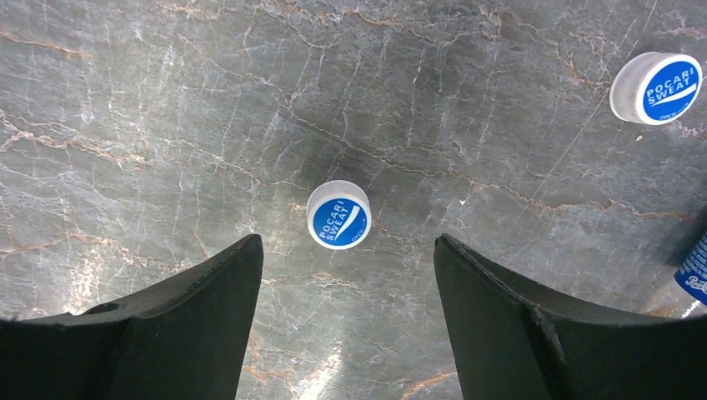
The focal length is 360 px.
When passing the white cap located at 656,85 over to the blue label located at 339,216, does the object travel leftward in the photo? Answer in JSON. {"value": "yes"}
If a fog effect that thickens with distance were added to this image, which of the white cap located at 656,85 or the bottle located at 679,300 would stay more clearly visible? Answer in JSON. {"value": "the white cap"}
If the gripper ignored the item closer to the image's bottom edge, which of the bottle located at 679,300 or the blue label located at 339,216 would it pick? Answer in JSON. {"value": "the blue label"}
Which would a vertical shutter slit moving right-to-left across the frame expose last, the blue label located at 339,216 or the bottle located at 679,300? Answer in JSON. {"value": "the blue label"}
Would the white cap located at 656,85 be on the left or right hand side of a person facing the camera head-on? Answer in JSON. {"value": "left"}
